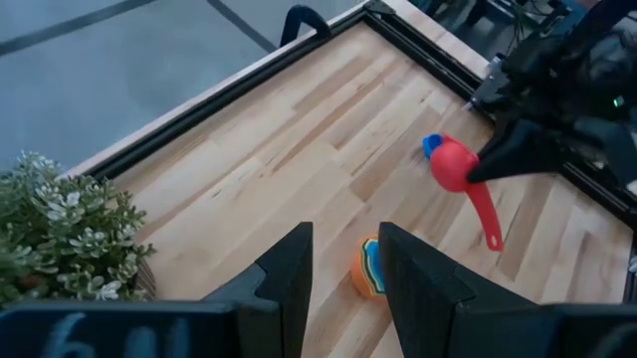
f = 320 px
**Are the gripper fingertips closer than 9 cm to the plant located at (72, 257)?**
no

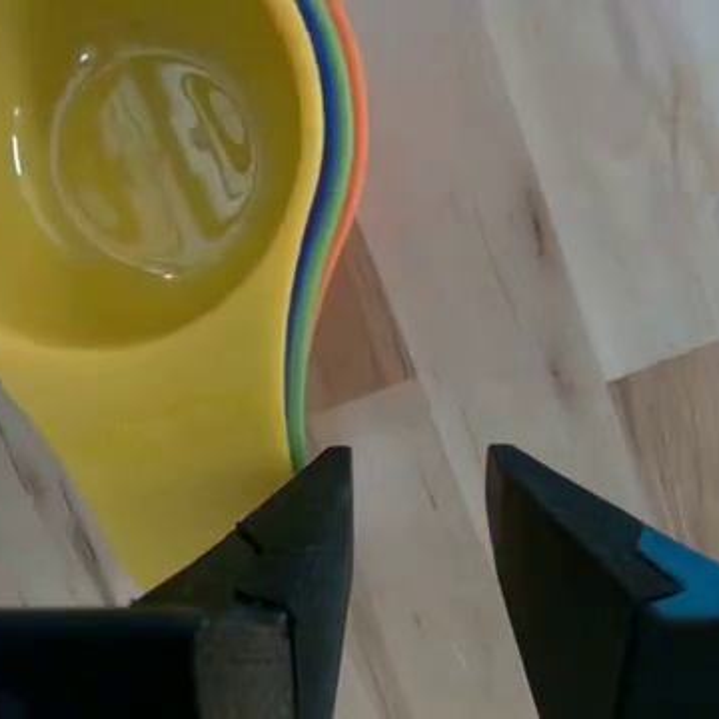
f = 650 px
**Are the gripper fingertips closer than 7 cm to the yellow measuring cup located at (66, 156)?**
no

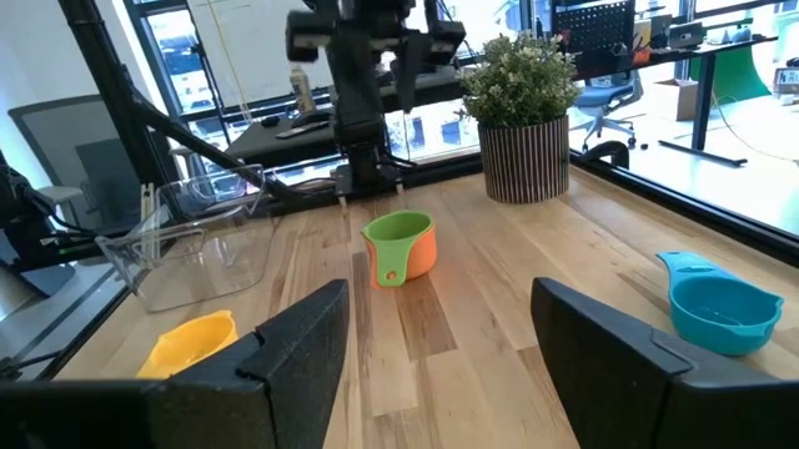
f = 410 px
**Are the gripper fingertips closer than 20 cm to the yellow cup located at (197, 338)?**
no

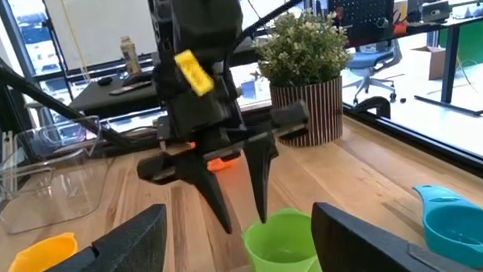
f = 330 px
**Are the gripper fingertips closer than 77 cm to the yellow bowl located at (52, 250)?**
yes

